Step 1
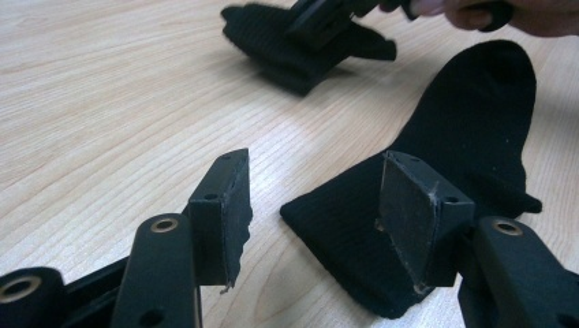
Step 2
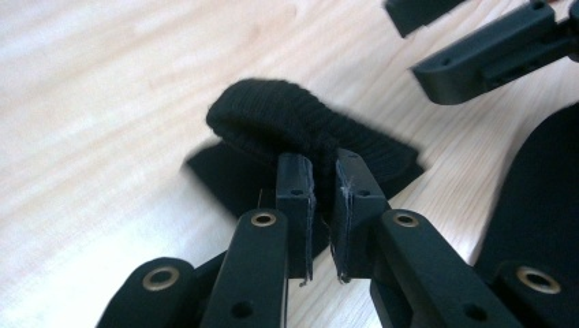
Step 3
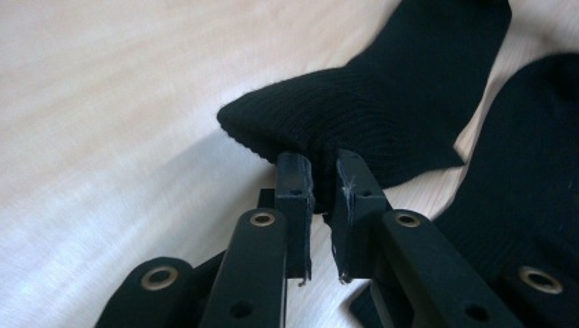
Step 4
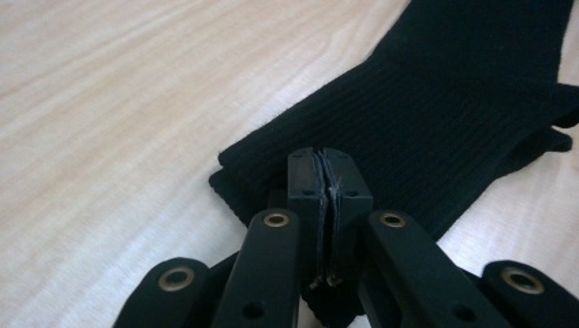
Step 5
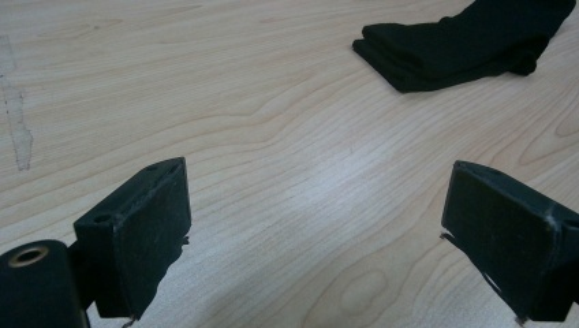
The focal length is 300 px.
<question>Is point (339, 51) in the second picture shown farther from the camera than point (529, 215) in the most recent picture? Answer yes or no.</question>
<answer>yes</answer>
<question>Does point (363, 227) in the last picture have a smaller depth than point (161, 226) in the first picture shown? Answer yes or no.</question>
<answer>no</answer>
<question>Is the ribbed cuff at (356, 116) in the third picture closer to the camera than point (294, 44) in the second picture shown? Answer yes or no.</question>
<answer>yes</answer>
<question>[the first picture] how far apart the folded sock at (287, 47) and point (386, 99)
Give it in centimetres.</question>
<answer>9 cm</answer>
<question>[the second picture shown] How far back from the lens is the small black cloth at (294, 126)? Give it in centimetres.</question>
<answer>11 cm</answer>
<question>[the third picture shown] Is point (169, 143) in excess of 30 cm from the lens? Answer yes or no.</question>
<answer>no</answer>
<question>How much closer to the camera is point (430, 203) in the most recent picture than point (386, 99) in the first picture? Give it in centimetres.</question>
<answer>8 cm</answer>
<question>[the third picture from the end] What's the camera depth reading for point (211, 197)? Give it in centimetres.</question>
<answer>14 cm</answer>
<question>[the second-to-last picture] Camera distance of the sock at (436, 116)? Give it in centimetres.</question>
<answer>12 cm</answer>
